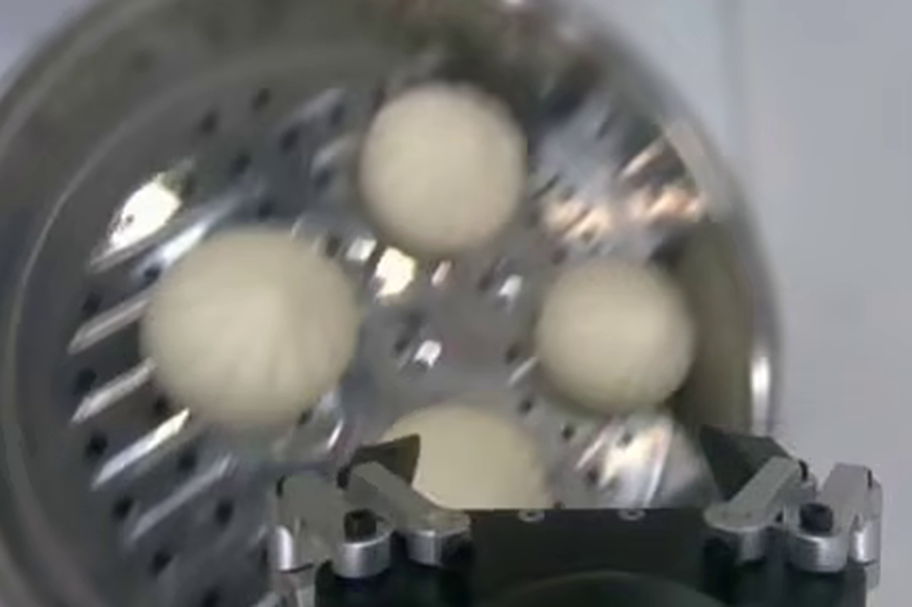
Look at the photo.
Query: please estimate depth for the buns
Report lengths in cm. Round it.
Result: 23
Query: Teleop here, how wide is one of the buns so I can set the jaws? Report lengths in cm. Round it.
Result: 7
